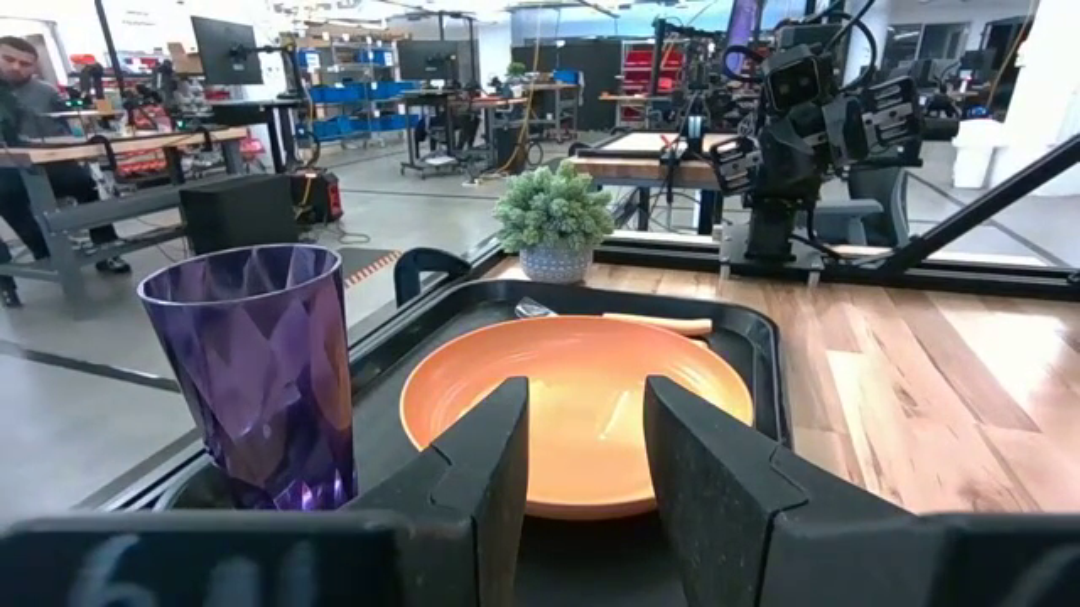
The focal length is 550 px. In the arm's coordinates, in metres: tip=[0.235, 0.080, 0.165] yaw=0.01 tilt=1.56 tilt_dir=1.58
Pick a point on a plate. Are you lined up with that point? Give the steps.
Plate: pixel (586, 356)
Going straight down, the gripper lands: below the image
Offset right in the image ≈ 0.021 m
Offset up in the image ≈ 0.347 m
Image right, in the arm's axes = (cos(yaw), sin(yaw)) = (cos(0.01), sin(0.01)) = (1.000, 0.010)
Image up, in the arm's axes = (-sin(yaw), cos(yaw)) = (-0.010, 1.000)
Move = offset right · image right + offset up · image up = 0.021 · (1.000, 0.010) + 0.347 · (-0.010, 1.000) = (0.018, 0.347) m
Goal = tip + move = (0.235, 0.080) + (0.018, 0.347) = (0.253, 0.427) m
Length of the move = √(0.018² + 0.347²) = 0.347 m
Lined up (within 0.02 m)? 0.347 ≥ 0.02, so no
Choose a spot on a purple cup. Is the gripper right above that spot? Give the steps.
Purple cup: pixel (245, 304)
Going straight down, the gripper lands: below the image
Offset right in the image ≈ -0.138 m
Offset up in the image ≈ 0.119 m
Image right, in the arm's axes = (cos(yaw), sin(yaw)) = (cos(0.01), sin(0.01)) = (1.000, 0.010)
Image up, in the arm's axes = (-sin(yaw), cos(yaw)) = (-0.010, 1.000)
Move = offset right · image right + offset up · image up = -0.138 · (1.000, 0.010) + 0.119 · (-0.010, 1.000) = (-0.139, 0.118) m
Goal = tip + move = (0.235, 0.080) + (-0.139, 0.118) = (0.096, 0.198) m
Length of the move = √((-0.139)² + 0.118²) = 0.182 m
Lined up (within 0.02 m)? 0.182 ≥ 0.02, so no
